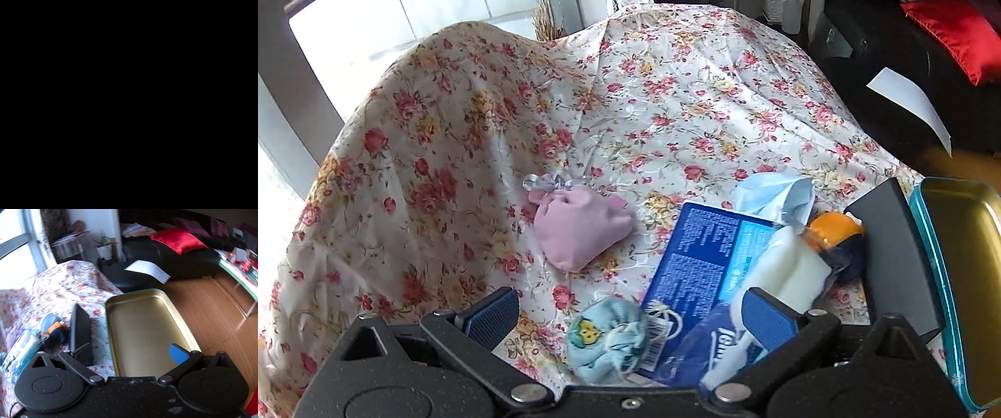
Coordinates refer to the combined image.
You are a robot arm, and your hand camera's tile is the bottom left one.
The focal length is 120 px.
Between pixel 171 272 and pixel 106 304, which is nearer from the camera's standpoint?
pixel 106 304

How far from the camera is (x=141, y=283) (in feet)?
2.043

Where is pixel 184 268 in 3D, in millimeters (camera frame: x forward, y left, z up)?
(934, -471, 413)

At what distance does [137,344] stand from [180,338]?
0.368 ft

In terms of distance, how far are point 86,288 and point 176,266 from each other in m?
0.774

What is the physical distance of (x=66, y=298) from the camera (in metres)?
0.411

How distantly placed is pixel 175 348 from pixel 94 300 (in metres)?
0.337

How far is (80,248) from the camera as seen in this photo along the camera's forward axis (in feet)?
2.465

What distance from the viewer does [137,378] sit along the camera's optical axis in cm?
6.2

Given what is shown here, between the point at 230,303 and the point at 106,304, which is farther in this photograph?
the point at 230,303

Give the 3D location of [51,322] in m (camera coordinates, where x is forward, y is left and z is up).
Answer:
(0.300, 0.235, -0.021)

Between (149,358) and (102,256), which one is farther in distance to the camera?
(102,256)

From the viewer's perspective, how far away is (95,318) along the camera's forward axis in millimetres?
349

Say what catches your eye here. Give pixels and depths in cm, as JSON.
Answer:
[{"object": "red cushion", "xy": [179, 240], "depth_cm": 81.1}, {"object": "white sheet", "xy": [148, 271], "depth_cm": 68.2}, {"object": "gold tin", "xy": [142, 331], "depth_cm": 31.4}, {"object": "black upright box", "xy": [80, 328], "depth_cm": 26.2}]

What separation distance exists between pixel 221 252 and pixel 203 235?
70.4cm

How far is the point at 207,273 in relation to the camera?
1.017 meters

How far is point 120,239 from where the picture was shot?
0.983m

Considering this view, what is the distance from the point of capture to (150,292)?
39.4 centimetres
